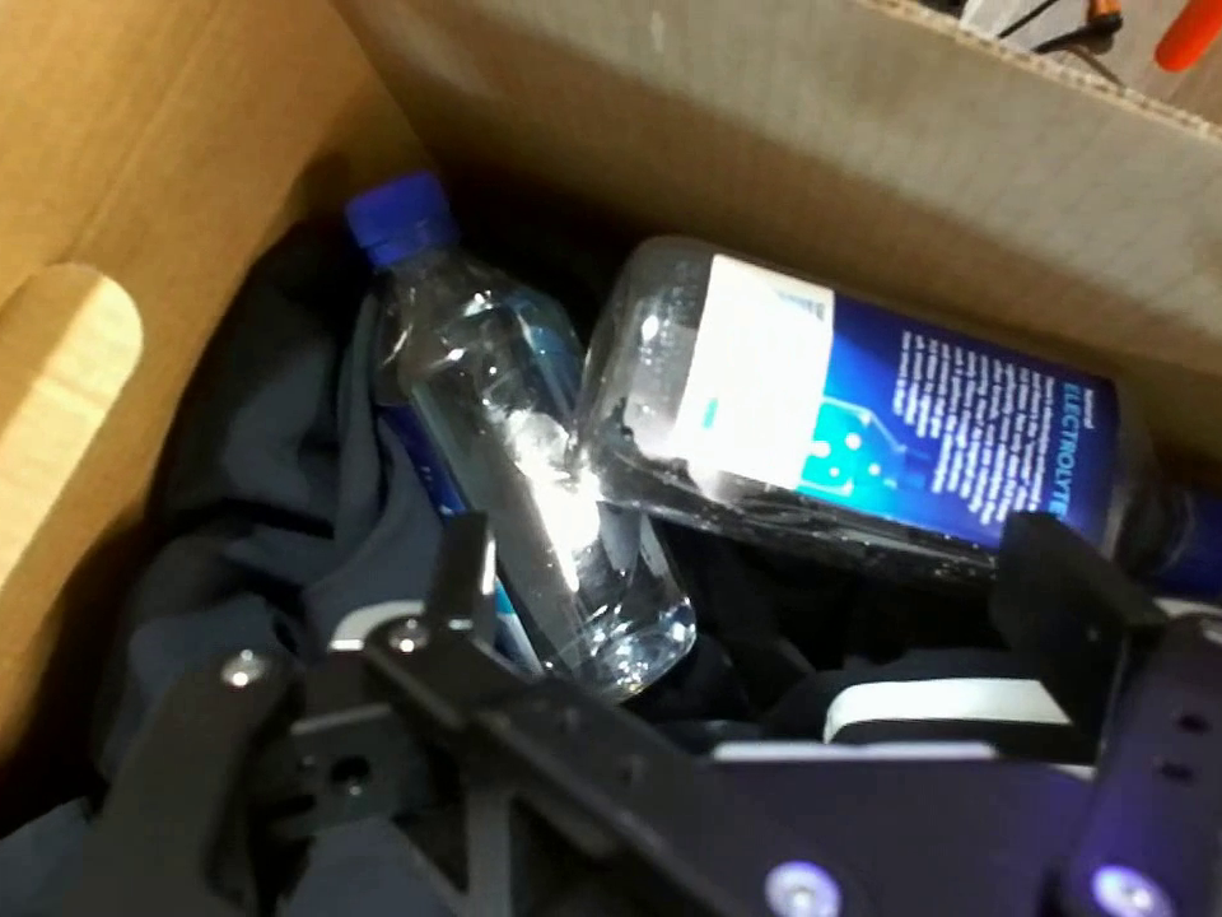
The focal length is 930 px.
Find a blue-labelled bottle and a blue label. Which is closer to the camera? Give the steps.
Blue-labelled bottle: pixel (484, 352), depth ≈ 27.9 cm
Blue label: pixel (964, 428), depth ≈ 21.3 cm
Depths: 21.3 < 27.9
Closer to the camera: blue label
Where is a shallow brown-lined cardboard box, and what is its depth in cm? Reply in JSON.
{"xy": [116, 135], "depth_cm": 22.0}
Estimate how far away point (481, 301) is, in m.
0.279
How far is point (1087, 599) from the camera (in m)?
0.134
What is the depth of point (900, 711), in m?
0.230
